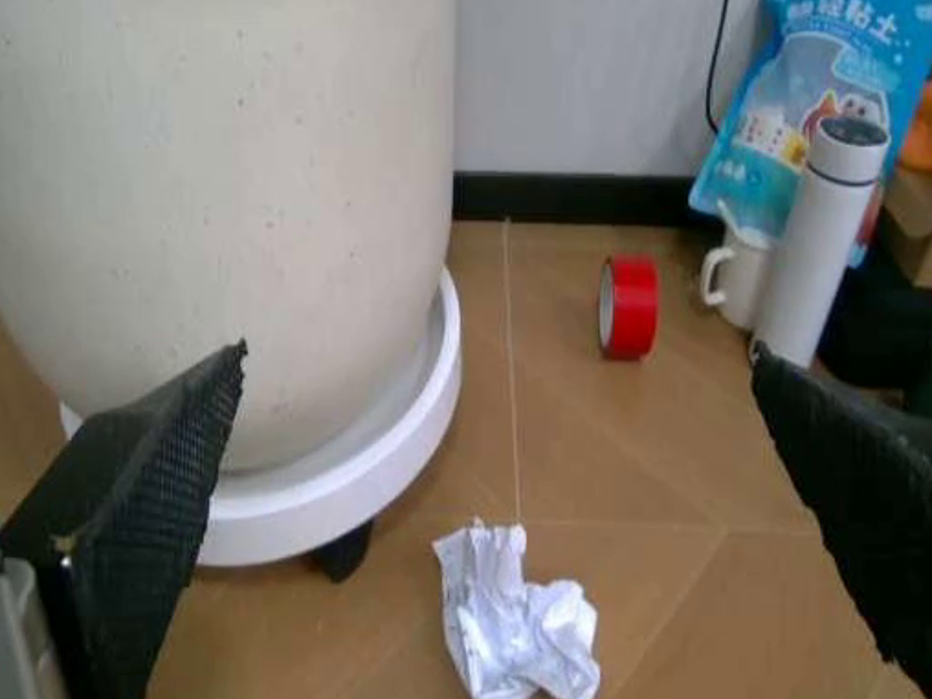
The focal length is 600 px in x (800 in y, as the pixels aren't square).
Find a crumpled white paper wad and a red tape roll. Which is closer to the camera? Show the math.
Crumpled white paper wad: at (521, 628), depth: about 47.7 cm
Red tape roll: at (630, 305), depth: about 66.4 cm
Comparison: 47.7 < 66.4
Answer: crumpled white paper wad
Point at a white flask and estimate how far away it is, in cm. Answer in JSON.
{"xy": [821, 233], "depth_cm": 59.4}
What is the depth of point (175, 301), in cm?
36.3
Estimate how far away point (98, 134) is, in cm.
31.1
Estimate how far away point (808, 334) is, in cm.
64.6
